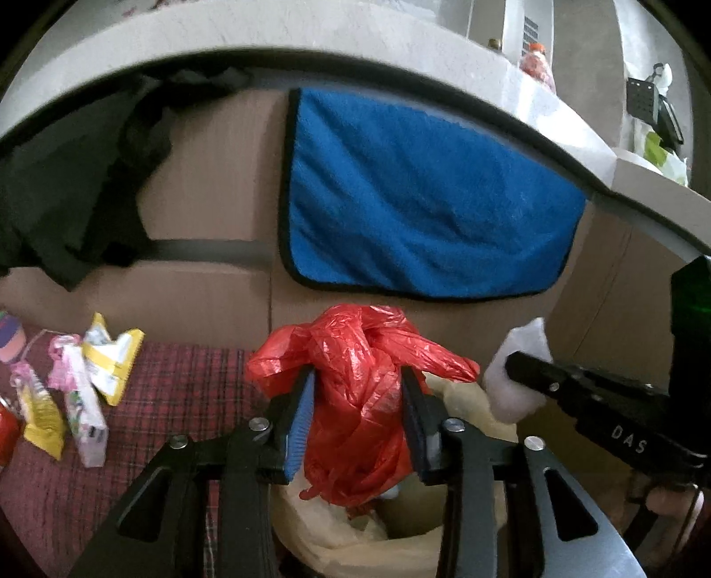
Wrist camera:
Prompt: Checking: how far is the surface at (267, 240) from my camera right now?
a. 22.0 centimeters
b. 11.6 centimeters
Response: a.

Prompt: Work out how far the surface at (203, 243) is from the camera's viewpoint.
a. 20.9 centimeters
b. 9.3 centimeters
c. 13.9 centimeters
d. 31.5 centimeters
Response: a.

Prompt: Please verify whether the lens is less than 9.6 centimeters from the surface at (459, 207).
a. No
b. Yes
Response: a.

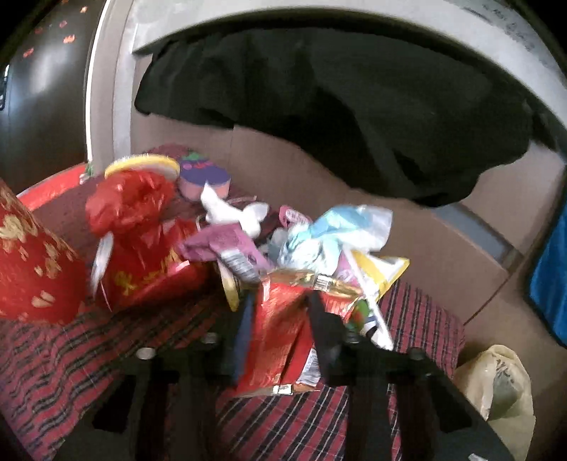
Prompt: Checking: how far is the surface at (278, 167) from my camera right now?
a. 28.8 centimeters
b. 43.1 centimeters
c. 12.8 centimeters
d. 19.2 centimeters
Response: a.

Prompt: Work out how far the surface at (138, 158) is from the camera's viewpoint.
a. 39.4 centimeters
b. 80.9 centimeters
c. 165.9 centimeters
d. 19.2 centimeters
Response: d.

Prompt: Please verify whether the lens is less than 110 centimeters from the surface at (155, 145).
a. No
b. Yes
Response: b.

